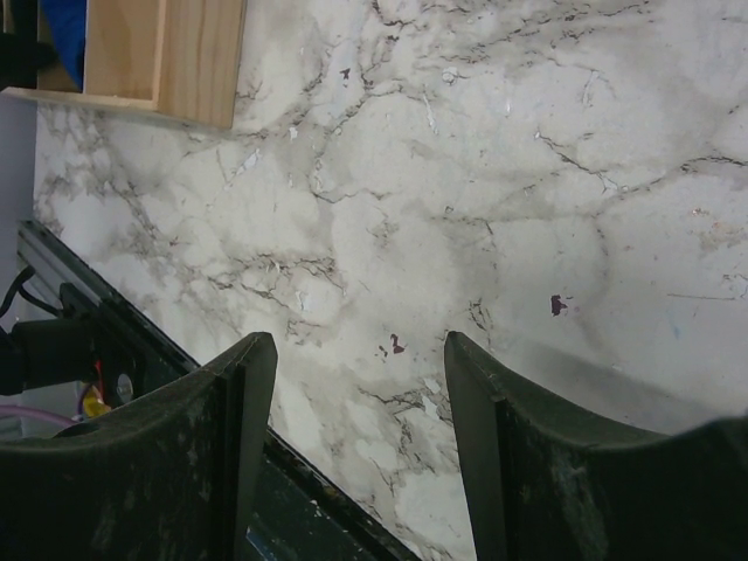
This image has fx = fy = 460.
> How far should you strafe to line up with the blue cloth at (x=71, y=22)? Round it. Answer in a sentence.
I'd say 22 cm to the left.
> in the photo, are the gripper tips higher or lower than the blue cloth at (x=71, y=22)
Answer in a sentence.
In the photo, the gripper tips appear lower than the blue cloth at (x=71, y=22).
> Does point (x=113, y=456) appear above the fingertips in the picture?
No.
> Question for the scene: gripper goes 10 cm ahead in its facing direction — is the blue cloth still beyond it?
Yes.
